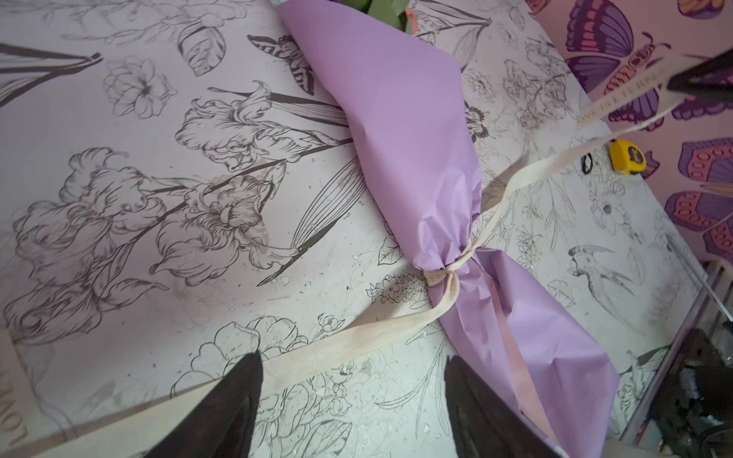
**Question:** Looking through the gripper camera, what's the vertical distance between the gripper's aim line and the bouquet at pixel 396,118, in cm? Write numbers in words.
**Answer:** Up by six centimetres.

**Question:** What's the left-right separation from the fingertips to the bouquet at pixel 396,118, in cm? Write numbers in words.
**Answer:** Right by four centimetres.

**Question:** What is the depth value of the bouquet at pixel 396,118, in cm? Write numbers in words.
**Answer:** Twenty-four centimetres.

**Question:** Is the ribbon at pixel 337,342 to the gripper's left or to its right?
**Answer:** Left.

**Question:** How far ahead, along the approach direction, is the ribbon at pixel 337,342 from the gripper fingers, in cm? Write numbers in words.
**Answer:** Ten centimetres.

